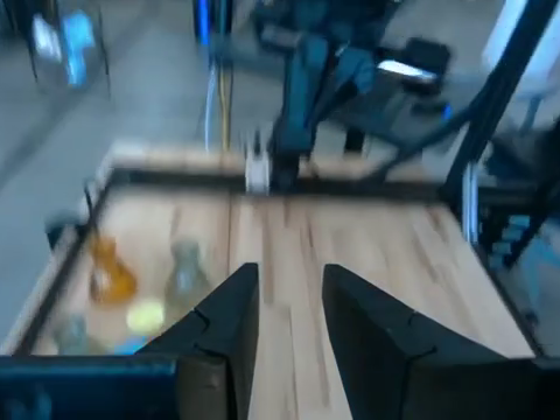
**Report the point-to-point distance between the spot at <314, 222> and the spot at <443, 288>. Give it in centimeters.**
24.7 centimetres

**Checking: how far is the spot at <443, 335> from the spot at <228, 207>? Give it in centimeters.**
66.6 centimetres

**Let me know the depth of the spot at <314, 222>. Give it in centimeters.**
71.9 centimetres

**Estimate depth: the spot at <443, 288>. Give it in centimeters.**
64.0 centimetres

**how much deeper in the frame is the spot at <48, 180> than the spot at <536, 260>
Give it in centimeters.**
29.0 centimetres

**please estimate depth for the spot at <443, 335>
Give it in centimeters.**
6.6 centimetres

